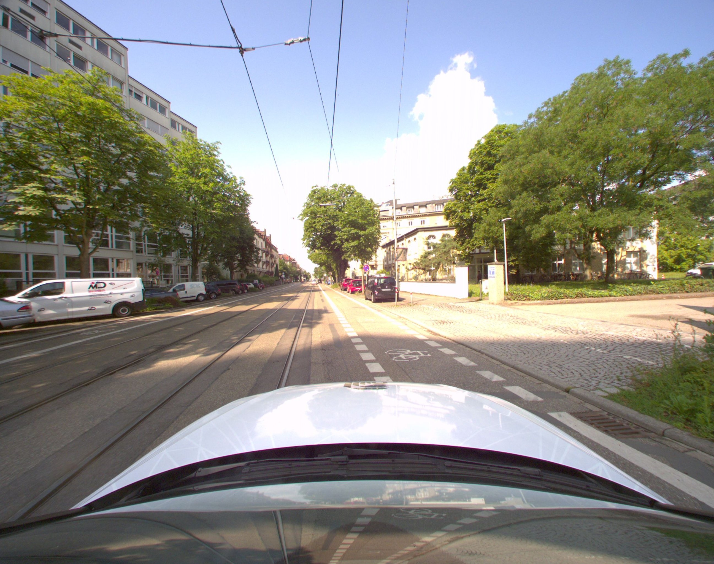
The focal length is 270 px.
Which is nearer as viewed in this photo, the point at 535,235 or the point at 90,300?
the point at 90,300

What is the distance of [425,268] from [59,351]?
27.9m

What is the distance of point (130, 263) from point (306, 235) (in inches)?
789

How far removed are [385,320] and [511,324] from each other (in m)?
4.18

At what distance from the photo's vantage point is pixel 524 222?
19.7 metres

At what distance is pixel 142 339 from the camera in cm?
732

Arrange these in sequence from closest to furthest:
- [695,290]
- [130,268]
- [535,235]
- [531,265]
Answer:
[695,290]
[535,235]
[531,265]
[130,268]

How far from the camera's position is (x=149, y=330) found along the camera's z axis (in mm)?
8641

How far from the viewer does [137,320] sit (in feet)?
38.2

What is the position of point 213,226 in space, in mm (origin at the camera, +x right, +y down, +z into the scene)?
(-14455, -5177, 25988)

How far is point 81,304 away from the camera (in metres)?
12.1

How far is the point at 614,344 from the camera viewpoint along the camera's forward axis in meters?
5.63

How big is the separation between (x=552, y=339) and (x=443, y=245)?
24.1 m

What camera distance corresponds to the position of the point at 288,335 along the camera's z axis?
7.55 meters

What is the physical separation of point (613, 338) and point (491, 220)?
17.1 m

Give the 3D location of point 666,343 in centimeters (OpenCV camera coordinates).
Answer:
(455, 94, 400)

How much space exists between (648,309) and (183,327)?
1699 cm

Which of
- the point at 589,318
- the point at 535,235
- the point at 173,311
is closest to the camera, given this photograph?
the point at 589,318

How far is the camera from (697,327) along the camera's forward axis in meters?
3.70

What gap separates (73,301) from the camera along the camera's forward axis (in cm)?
1193

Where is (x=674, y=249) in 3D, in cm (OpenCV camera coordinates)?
(4539, -444, 3881)

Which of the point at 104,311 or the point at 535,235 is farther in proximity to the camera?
the point at 535,235
